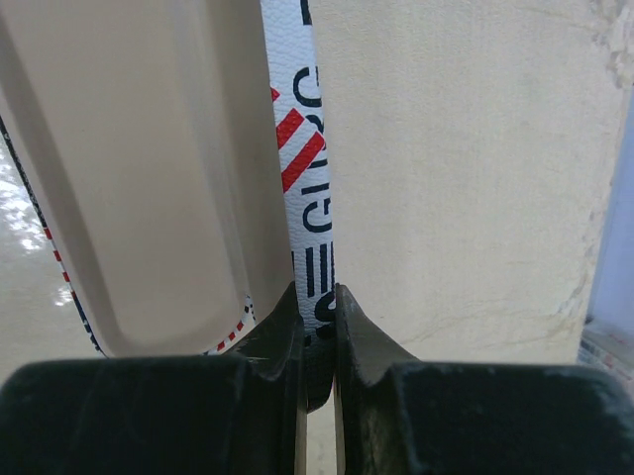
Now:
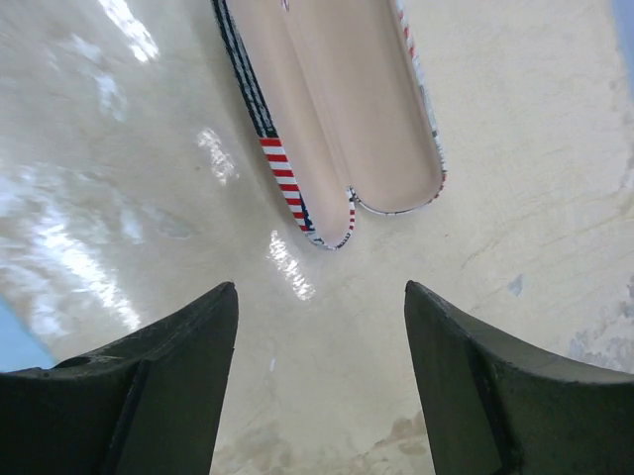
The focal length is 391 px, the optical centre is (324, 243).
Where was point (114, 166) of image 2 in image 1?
out of view
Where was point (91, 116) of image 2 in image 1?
out of view
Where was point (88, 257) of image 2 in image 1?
out of view
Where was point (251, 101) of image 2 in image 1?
moved
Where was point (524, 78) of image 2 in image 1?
[521, 182]
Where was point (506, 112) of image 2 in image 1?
[491, 210]
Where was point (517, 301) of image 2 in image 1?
hidden
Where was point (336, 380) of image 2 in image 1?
hidden
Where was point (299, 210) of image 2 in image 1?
moved
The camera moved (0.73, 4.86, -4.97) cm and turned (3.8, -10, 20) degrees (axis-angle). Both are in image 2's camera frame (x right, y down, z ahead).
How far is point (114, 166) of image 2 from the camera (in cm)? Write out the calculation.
Same point in image 1: out of view, so can't triangulate
Estimated depth: about 21.6 cm
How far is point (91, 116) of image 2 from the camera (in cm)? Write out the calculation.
Same point in image 1: out of view, so can't triangulate
Estimated depth: about 20.8 cm
